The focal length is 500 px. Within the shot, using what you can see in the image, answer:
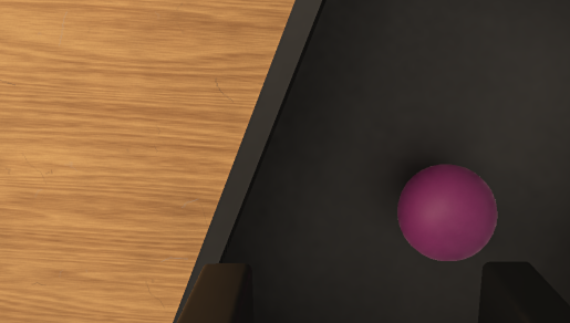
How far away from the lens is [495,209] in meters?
0.204

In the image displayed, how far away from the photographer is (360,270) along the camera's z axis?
0.825 feet

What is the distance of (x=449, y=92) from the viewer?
0.224 metres

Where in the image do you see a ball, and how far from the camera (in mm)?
(447, 212), 197 mm

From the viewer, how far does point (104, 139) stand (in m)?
0.246

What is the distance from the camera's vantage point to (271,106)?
14.7cm

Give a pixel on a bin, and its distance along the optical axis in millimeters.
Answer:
(568, 123), 223 millimeters

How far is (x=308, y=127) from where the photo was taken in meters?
0.234
